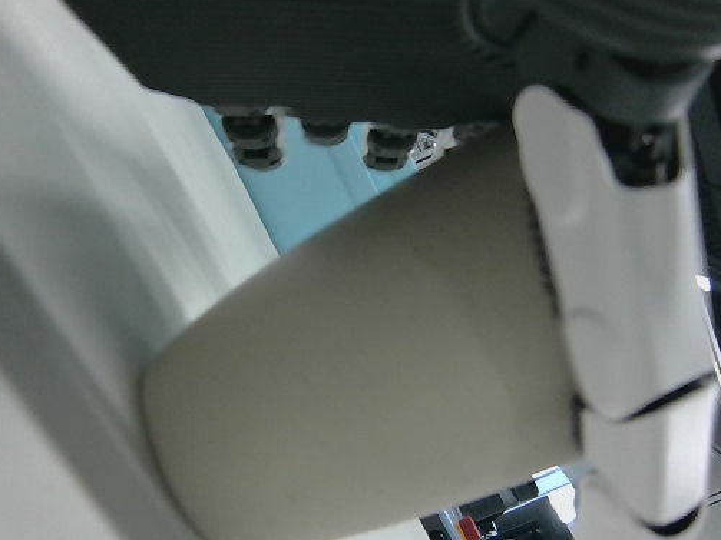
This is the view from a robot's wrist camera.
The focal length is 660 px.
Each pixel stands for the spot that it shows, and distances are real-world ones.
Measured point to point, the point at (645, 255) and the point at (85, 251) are 12 cm apart.
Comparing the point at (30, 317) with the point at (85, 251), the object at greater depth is the point at (85, 251).
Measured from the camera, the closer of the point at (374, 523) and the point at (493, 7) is the point at (493, 7).
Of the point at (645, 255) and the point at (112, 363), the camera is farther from the point at (112, 363).
